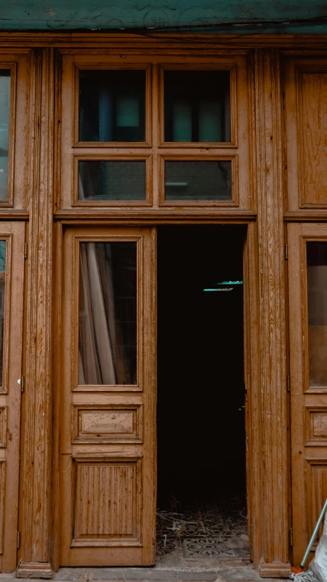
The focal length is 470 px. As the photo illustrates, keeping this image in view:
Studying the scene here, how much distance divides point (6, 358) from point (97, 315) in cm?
83

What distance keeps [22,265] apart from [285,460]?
2711mm

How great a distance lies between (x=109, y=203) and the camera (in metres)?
4.06

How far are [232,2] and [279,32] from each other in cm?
48

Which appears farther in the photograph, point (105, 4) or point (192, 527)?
point (192, 527)

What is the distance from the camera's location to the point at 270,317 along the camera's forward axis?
391 cm

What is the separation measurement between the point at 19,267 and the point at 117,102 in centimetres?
170

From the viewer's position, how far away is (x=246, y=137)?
415 centimetres

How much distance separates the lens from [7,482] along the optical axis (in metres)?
3.85

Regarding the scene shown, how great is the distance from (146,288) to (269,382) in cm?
129

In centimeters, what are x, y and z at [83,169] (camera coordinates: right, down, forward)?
(-70, -106, 412)

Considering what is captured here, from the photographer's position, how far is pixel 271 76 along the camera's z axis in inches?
160

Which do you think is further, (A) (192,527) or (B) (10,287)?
(A) (192,527)

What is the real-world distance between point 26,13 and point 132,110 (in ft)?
3.73

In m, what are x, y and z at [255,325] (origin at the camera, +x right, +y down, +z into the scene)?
(0.78, 0.29, 3.99)

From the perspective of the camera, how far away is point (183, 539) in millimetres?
4430

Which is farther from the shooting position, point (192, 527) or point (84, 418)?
point (192, 527)

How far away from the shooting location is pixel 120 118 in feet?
13.7

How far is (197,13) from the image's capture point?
3.93 meters

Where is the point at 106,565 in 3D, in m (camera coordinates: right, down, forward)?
(-0.46, 2.25, 3.87)

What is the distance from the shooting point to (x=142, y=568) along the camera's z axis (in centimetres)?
387
